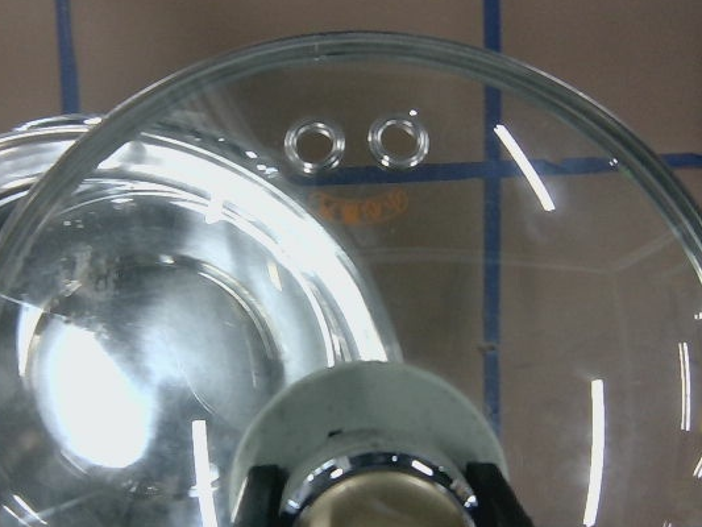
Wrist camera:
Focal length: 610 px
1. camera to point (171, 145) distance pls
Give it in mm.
about 201 mm
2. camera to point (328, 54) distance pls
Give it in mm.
about 189 mm
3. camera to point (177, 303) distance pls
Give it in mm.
about 233 mm
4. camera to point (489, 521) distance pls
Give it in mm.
about 133 mm
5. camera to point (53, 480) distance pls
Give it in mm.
about 198 mm
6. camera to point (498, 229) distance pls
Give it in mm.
about 364 mm
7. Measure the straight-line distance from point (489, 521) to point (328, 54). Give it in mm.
about 138 mm
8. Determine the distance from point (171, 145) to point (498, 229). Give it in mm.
about 221 mm
